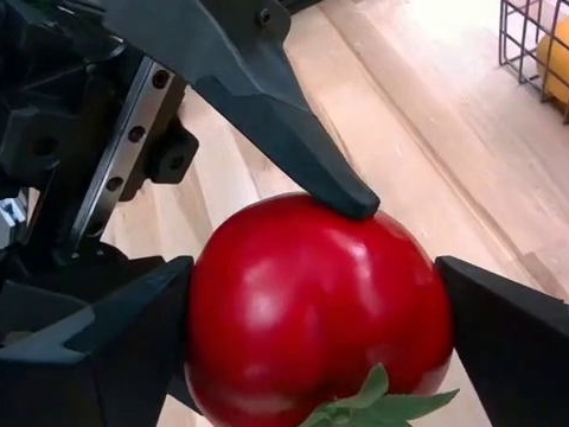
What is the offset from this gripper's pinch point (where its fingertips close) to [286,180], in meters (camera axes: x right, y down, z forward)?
(-0.010, -0.045, 0.217)

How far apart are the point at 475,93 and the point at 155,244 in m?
0.30

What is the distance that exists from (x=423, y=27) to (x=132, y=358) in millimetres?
394

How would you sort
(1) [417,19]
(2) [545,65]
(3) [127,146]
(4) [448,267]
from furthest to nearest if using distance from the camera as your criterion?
(1) [417,19]
(2) [545,65]
(3) [127,146]
(4) [448,267]

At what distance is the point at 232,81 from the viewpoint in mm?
92

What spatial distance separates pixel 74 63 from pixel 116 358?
94 mm

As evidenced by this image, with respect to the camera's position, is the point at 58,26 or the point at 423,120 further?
the point at 423,120

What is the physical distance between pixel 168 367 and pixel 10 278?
77 millimetres

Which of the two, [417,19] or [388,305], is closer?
[388,305]

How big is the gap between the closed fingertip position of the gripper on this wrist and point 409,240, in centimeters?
2.8

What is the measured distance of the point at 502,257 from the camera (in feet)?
0.81

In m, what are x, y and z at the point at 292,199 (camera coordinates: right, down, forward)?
(0.002, -0.003, 0.095)

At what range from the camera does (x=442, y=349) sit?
0.09 m

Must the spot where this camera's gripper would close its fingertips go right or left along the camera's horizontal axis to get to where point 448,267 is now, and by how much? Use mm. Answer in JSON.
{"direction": "right", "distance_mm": 31}

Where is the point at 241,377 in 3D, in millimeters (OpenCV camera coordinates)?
(-9, 33, 78)

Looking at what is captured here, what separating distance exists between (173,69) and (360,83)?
0.29m

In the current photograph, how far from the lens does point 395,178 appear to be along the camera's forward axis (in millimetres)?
297

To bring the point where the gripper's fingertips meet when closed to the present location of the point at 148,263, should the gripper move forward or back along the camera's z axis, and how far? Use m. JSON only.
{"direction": "forward", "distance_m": 0.048}

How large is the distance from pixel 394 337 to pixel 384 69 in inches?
12.86

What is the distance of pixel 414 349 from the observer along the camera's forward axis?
3.16 inches

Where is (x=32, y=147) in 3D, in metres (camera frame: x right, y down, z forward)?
(-0.076, -0.020, 0.116)

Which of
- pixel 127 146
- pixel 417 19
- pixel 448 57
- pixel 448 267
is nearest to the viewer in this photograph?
pixel 448 267

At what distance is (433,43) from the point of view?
353mm

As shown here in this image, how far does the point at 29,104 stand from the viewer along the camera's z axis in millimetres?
112

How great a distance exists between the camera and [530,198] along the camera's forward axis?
0.26 metres

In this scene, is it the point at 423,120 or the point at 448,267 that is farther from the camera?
the point at 423,120

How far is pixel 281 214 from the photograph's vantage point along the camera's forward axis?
9.0cm
